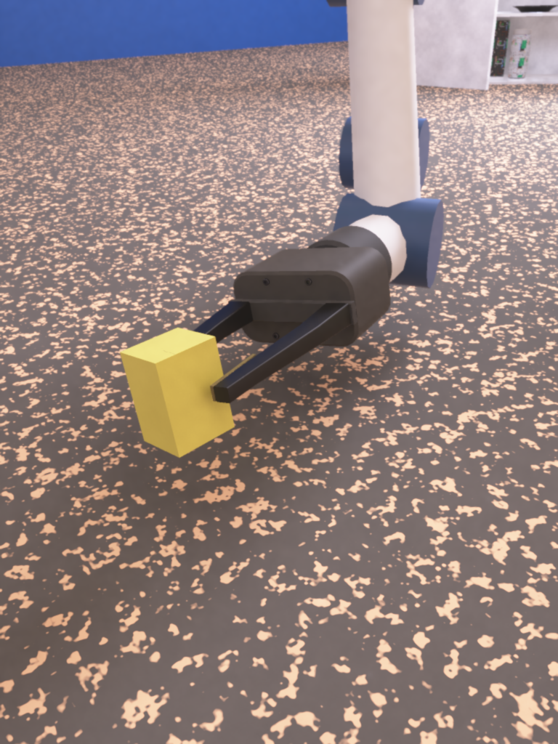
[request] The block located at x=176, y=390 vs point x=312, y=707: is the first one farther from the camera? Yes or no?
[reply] yes
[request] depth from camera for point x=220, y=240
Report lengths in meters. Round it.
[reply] Roughly 0.89 m from the viewpoint.
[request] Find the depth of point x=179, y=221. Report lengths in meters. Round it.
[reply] 0.97 m from the camera.
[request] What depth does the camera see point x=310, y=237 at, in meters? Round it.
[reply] Point x=310, y=237 sits about 0.89 m away.
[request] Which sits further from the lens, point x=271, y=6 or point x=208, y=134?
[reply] My answer is point x=271, y=6.
